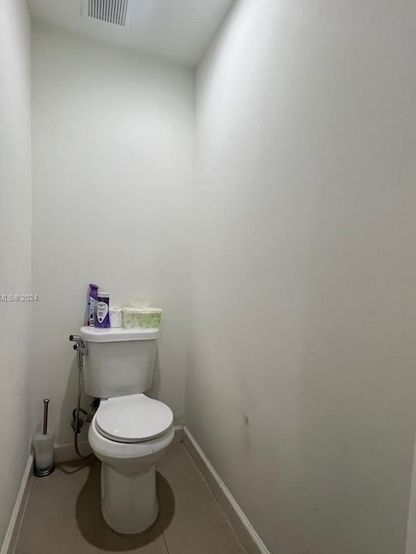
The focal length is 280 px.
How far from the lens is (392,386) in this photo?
2.05 feet

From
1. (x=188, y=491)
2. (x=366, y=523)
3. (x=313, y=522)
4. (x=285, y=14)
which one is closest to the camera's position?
(x=366, y=523)

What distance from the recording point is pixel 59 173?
5.13 ft

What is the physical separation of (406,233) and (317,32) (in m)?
0.70

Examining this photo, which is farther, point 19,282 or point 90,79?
point 90,79

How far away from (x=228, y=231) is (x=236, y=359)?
61 centimetres

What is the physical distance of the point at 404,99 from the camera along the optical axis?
2.15 ft

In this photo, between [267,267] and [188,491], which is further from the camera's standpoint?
[188,491]

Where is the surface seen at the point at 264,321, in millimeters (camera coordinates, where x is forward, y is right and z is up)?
(1071, 215, -178)

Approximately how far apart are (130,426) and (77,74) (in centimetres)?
185

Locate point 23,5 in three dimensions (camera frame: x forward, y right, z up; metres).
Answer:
(1.36, -0.85, 1.23)

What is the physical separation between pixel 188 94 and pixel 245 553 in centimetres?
242

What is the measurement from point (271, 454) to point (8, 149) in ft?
4.92

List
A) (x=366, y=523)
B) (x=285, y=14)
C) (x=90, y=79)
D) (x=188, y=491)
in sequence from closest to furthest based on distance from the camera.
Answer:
(x=366, y=523) → (x=285, y=14) → (x=188, y=491) → (x=90, y=79)

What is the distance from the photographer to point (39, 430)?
152cm

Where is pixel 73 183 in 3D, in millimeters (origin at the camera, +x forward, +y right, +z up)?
(1591, -754, 512)

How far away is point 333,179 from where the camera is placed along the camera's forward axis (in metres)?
0.82

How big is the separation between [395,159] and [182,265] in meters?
1.33

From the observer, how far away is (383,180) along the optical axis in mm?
689

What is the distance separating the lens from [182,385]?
1.85 metres

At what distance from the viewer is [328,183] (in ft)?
2.74

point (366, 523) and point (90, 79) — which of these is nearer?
point (366, 523)

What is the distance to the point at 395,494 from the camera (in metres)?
0.60
